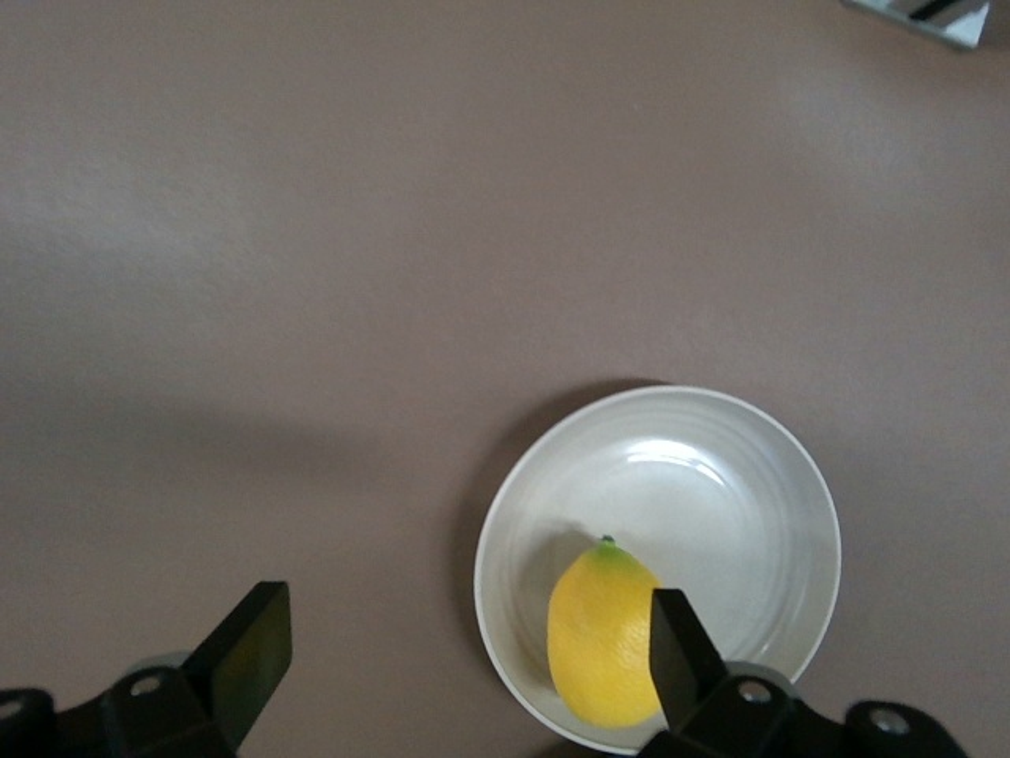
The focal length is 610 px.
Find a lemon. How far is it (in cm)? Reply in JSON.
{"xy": [602, 599], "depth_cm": 28.4}
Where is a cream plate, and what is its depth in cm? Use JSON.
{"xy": [685, 472], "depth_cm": 32.9}
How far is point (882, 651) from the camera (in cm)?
36.4
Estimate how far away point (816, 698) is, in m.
0.361
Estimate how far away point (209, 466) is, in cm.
30.6
